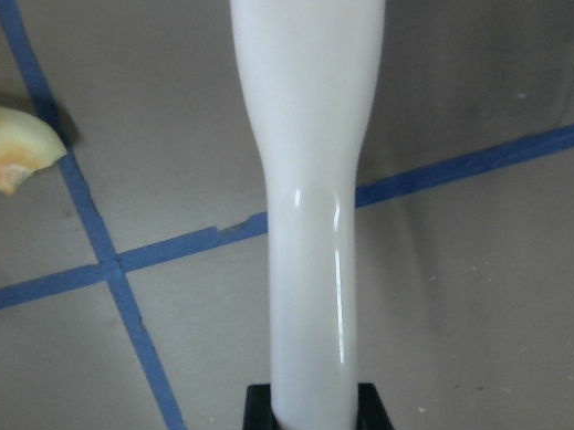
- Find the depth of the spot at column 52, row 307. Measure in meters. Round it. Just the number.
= 0.24
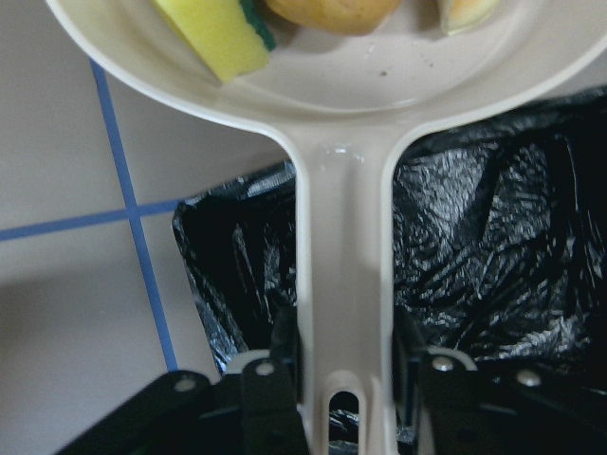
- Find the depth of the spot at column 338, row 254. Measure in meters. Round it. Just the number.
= 0.15
